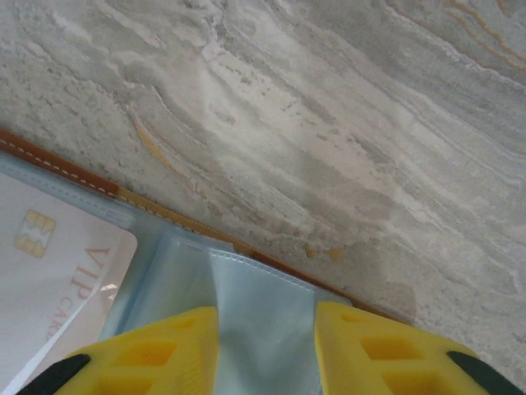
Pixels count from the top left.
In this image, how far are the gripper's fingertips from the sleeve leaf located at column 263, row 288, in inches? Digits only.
0.4
